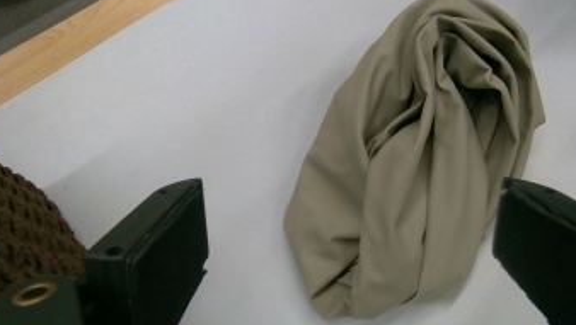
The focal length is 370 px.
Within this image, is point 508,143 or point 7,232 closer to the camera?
point 7,232

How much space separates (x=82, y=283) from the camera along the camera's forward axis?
0.07 metres

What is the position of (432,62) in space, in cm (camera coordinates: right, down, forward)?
(8.5, -5.9, 21.5)

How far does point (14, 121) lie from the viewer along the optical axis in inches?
13.68

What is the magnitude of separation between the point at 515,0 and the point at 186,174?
0.37m

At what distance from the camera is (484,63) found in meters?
0.21

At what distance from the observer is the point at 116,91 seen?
35.7 centimetres

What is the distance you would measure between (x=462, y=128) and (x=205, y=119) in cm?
21.1

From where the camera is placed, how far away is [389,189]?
7.93 inches

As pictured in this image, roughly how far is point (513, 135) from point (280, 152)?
17.0 centimetres

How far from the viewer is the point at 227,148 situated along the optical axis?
0.31m

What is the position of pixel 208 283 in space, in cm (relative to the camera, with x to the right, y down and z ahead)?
(-5.5, 8.4, 25.8)

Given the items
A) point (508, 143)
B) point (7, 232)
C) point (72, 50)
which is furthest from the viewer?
point (72, 50)

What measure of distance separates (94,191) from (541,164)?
35.6cm

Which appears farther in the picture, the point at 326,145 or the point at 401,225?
the point at 326,145

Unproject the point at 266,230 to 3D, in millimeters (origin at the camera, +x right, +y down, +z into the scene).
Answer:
(-15, 50, 273)

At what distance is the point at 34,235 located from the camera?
216mm

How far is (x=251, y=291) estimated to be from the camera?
0.25 meters

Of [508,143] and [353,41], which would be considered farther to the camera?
[353,41]

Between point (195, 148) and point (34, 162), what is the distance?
5.37 inches

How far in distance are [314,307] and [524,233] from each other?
0.556 ft

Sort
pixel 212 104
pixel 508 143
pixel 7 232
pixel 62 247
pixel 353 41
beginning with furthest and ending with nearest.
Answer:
pixel 353 41
pixel 212 104
pixel 62 247
pixel 508 143
pixel 7 232

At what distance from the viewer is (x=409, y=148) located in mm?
209
